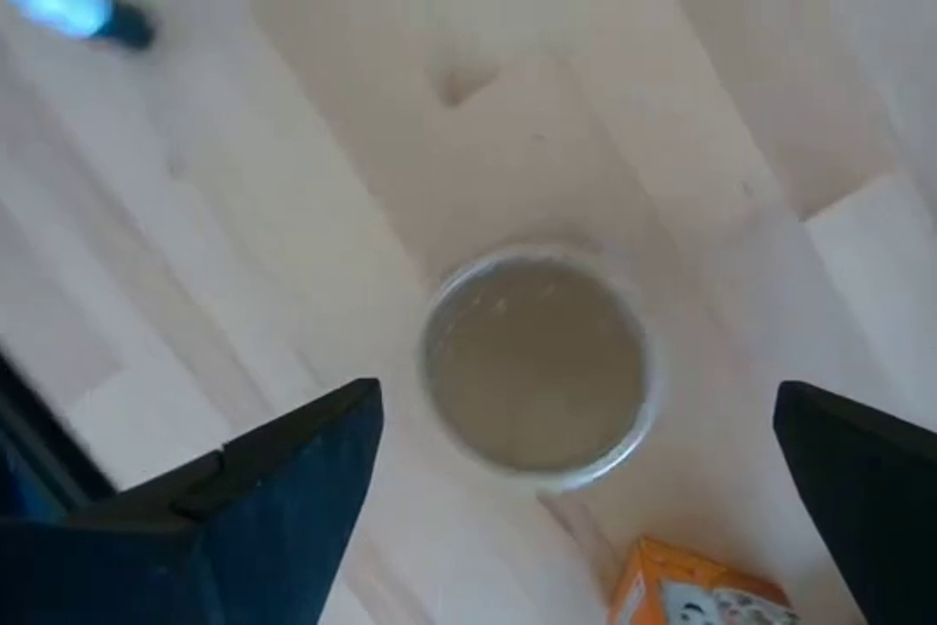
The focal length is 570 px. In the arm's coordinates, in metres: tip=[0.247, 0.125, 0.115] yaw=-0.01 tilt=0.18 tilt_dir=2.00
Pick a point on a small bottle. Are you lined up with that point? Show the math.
Small bottle: pixel (111, 26)
Where the gripper would land: (585, 378)
Error right in the image ≈ -0.174 m
Error up in the image ≈ 0.102 m
Image right, in the arm's axes = (cos(yaw), sin(yaw)) = (cos(-0.01), sin(-0.01)) = (1.000, -0.010)
Image up, in the arm's axes = (-sin(yaw), cos(yaw)) = (0.010, 1.000)
Move = error right · image right + error up · image up = -0.174 · (1.000, -0.010) + 0.102 · (0.010, 1.000) = (-0.173, 0.104) m
Goal = tip + move = (0.247, 0.125) + (-0.173, 0.104) = (0.074, 0.229) m
Length of the move = √((-0.173)² + 0.104²) = 0.202 m
Lined up (within 0.02 m)? 0.202 ≥ 0.02, so no
